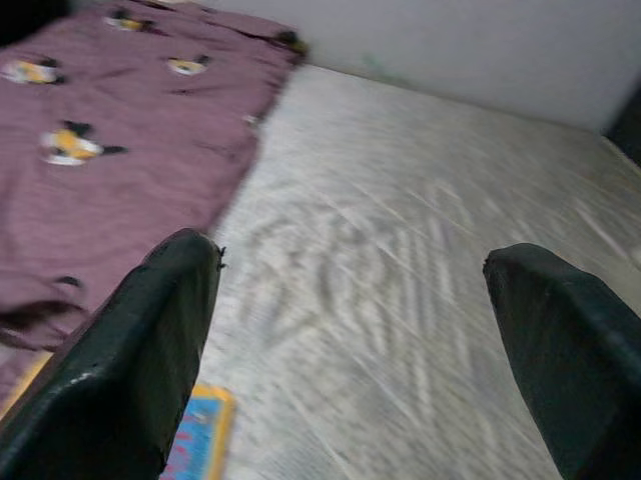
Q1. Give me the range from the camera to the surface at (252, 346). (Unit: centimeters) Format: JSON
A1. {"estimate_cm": 50.0}

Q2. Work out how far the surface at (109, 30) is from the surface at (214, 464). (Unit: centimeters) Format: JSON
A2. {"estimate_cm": 118.0}

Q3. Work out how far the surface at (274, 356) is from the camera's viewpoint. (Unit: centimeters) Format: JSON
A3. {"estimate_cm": 49.6}

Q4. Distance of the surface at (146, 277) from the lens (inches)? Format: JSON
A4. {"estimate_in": 2.9}

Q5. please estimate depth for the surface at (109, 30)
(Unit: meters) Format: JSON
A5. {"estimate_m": 1.113}

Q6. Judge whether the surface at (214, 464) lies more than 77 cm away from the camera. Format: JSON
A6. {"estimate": false}

